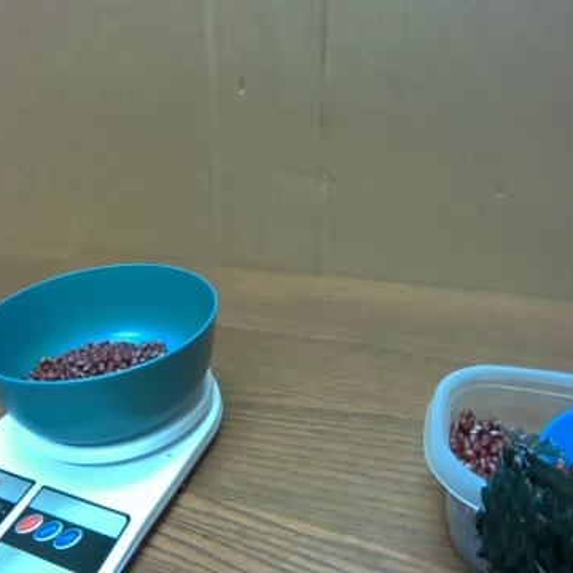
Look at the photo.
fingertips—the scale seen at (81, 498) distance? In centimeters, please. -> 25.5
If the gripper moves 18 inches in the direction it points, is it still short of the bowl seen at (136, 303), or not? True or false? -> false
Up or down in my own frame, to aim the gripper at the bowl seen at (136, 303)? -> down
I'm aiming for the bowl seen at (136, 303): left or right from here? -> left
